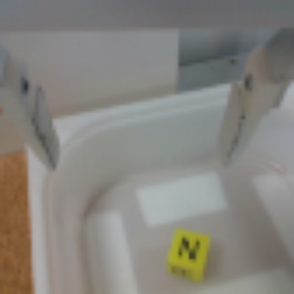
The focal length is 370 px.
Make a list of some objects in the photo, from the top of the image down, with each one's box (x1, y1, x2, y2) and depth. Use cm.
1. white plastic bin: [28, 88, 294, 294], 43.7 cm
2. yellow letter cube: [168, 228, 210, 280], 34.2 cm

